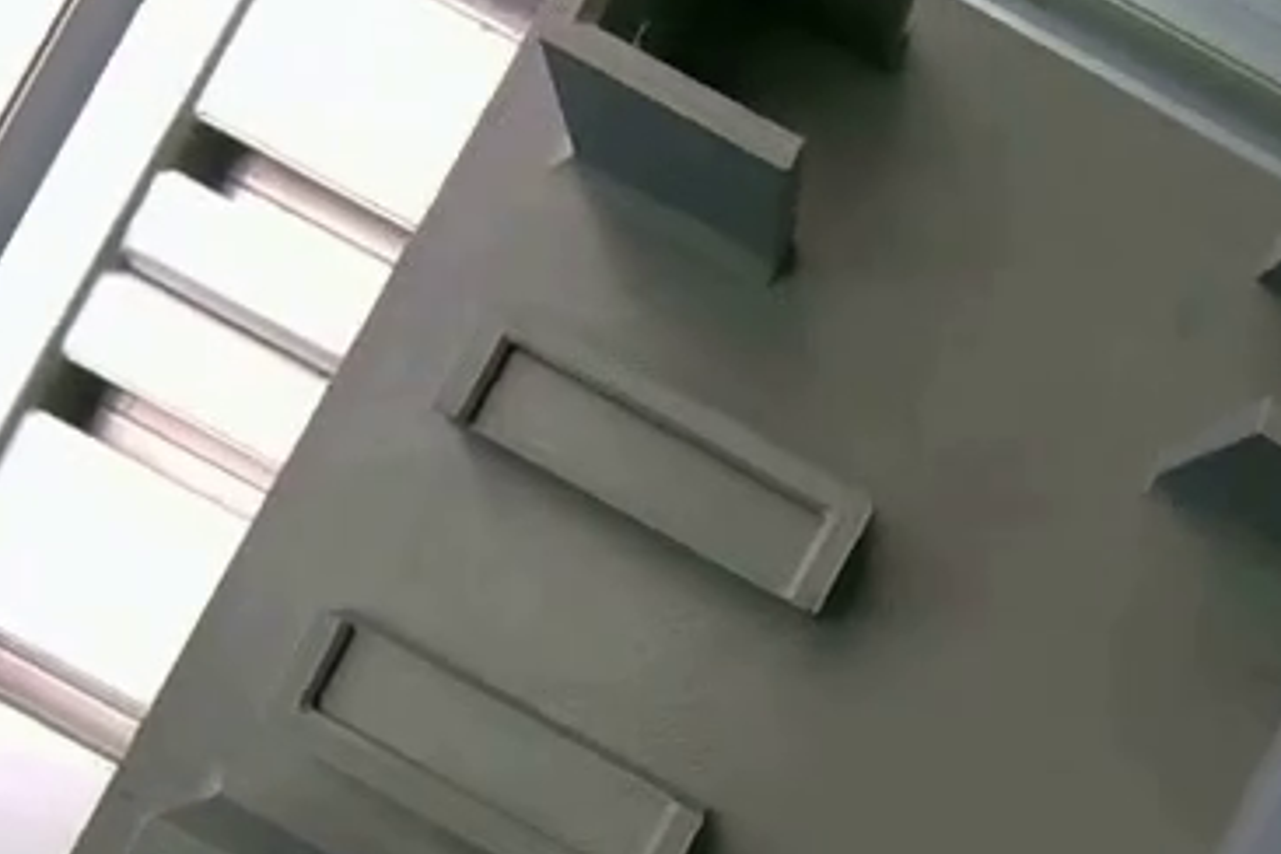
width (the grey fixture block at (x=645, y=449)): 1.7 cm.
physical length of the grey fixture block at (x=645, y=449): 5.6 cm.
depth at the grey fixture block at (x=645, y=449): 18.4 cm.
